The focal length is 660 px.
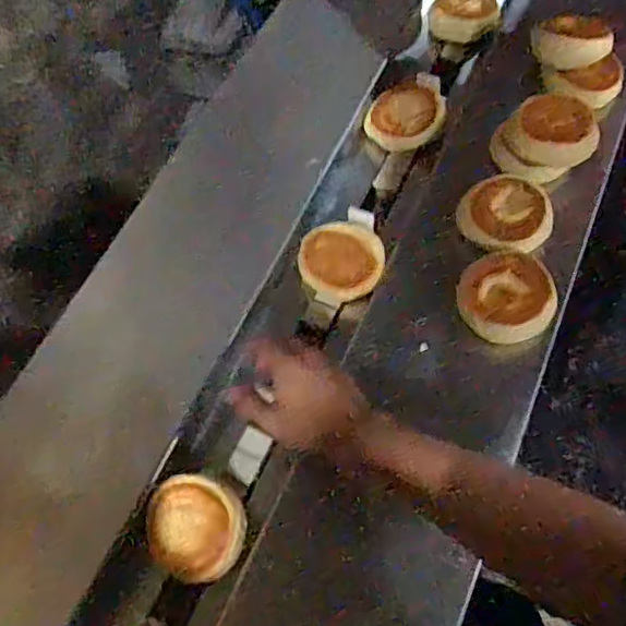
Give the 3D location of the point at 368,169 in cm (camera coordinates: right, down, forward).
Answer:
(6.2, -16.3, 75.0)

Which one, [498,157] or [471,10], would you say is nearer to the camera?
[498,157]

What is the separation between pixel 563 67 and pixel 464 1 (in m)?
0.194

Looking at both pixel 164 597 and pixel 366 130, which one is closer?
pixel 164 597

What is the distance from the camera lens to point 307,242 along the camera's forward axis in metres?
0.668

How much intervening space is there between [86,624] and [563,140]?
0.605m

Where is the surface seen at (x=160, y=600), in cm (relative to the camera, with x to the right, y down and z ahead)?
(-12.3, 23.3, 53.6)

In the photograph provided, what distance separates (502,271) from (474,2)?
43.8 centimetres

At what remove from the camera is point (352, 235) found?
649mm

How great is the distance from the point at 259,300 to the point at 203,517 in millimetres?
205

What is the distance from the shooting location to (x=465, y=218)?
642 millimetres

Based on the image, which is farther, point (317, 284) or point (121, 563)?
point (317, 284)

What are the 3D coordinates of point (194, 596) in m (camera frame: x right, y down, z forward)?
(-0.096, 0.230, 0.539)

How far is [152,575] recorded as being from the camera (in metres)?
0.540

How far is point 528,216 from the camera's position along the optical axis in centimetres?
61.9

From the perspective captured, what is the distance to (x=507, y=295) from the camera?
0.574 meters

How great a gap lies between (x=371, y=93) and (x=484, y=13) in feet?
0.596

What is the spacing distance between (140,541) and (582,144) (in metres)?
0.550

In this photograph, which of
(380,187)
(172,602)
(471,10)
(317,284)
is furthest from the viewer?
(471,10)

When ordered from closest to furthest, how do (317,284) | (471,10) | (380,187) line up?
(317,284), (380,187), (471,10)

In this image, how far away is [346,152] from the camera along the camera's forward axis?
0.750 metres

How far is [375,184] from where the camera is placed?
0.740 metres

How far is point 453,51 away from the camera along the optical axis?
0.831 m
